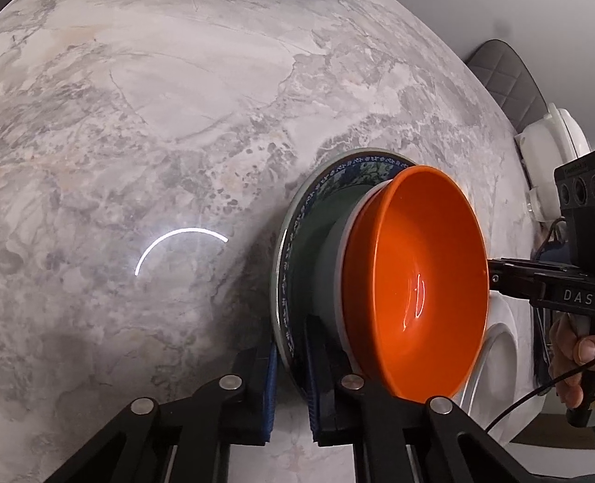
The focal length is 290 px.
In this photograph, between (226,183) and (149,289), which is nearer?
(149,289)

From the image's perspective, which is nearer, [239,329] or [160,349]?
[160,349]

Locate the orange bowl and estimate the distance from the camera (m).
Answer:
[416,291], 0.153 m

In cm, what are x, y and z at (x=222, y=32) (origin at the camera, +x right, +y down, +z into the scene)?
(-5.6, -16.1, 17.3)

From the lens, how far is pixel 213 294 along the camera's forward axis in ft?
0.46

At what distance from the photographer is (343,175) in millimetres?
140

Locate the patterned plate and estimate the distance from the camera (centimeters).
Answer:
(294, 253), 12.3 centimeters

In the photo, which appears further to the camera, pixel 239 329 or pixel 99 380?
pixel 239 329

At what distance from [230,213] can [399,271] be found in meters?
0.10

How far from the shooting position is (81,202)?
113 mm

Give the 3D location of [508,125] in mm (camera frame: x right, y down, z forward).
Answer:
(600, -344, 613)

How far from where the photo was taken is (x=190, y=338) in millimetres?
130

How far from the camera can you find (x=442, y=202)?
0.456 feet

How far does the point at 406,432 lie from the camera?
0.197 feet

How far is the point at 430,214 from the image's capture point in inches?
5.69

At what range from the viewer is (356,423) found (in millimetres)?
63

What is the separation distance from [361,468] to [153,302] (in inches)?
4.52

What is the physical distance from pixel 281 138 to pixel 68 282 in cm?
14.9

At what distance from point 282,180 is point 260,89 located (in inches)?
2.76
